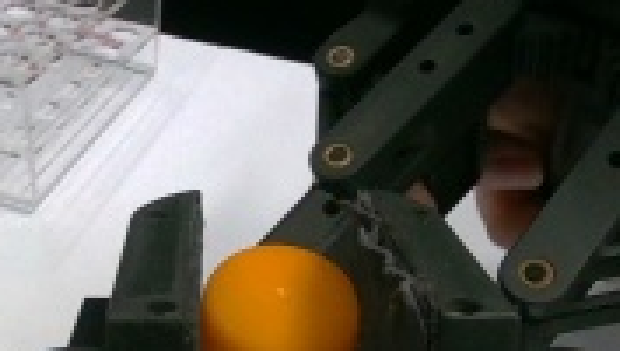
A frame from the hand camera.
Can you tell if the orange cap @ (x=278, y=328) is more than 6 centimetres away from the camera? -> yes
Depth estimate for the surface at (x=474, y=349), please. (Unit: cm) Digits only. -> 7.4
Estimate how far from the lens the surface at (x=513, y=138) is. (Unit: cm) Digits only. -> 18.4
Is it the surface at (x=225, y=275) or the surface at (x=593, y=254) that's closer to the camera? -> surface at (x=225, y=275)
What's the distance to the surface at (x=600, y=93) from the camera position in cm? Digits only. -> 15.0
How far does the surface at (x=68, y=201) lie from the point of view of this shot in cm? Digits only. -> 36.4
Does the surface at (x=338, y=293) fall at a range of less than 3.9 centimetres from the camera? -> no
